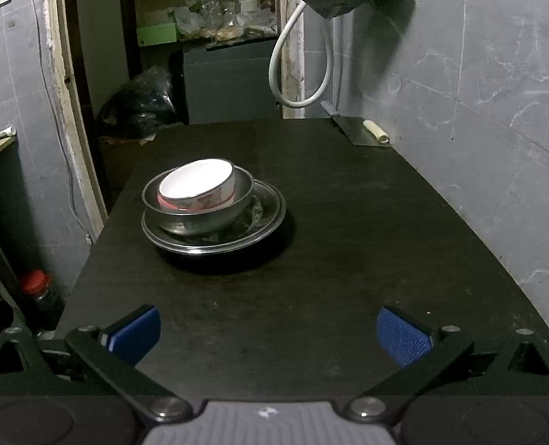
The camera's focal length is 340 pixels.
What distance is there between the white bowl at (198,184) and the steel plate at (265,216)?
approximately 82 mm
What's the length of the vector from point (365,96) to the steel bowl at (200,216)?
approximately 583 mm
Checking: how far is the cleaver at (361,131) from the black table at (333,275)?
approximately 455 mm
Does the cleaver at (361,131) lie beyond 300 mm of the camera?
yes
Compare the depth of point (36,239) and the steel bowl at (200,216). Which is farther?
point (36,239)
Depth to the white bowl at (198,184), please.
approximately 358 mm
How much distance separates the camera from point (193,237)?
approximately 345 mm
